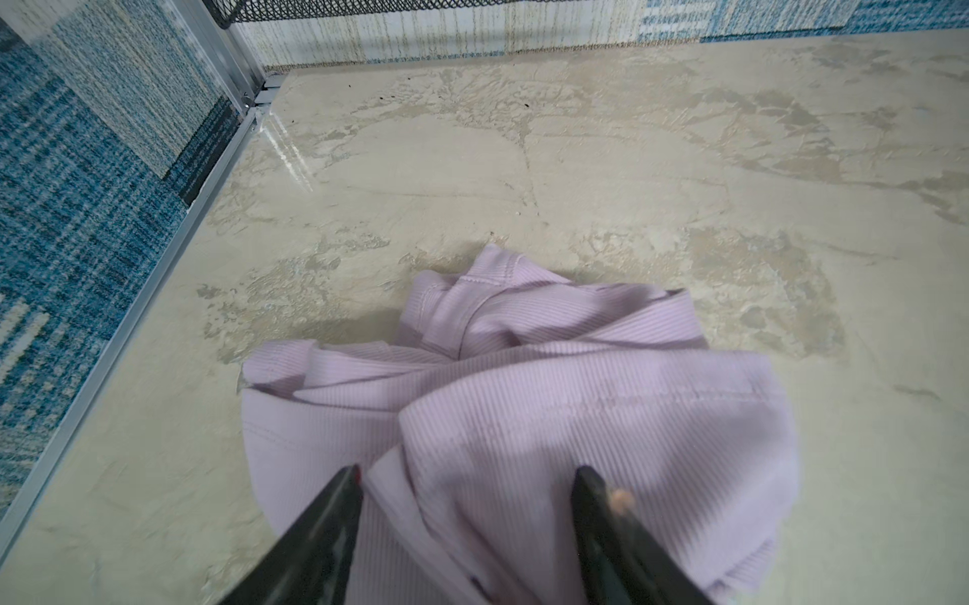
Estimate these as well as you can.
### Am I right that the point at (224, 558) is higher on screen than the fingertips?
No.

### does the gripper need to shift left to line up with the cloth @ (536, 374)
No.

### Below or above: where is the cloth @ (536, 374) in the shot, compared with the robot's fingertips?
Above.

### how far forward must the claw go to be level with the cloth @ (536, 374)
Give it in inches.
~1.0 in.

